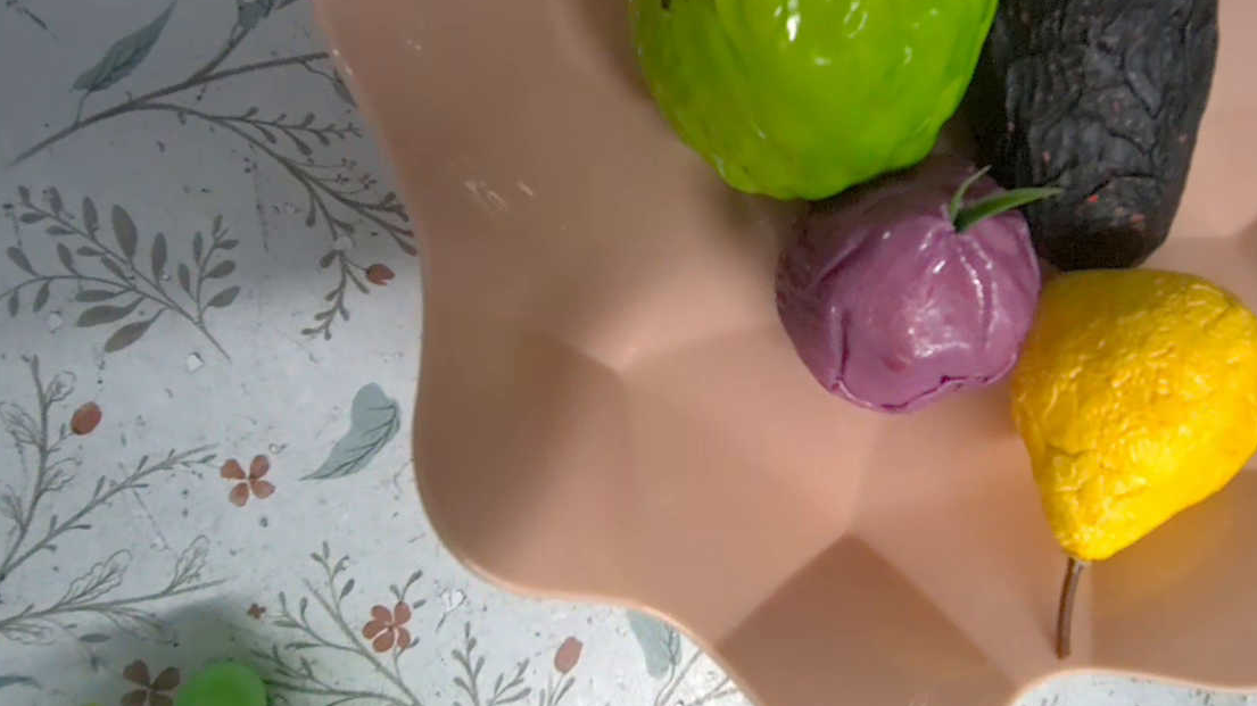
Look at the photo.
Trimming the picture strip by strip from its top, does the small purple fruit at pixel (909,274) survive longer than the dark avocado at pixel (1083,104)?
a: no
b: yes
b

To push the dark avocado at pixel (1083,104) off the farther of the photo's left and right edges, which side of it do I poke, left or right?
a: left
b: right
b

If I add a logo on one half, which half makes it overlap the dark avocado at pixel (1083,104), left or right?
a: left
b: right
b

If you slide a card upward over the picture from the bottom, which of the small purple fruit at pixel (909,274) or the dark avocado at pixel (1083,104) disappears sooner?
a: the dark avocado
b: the small purple fruit
b

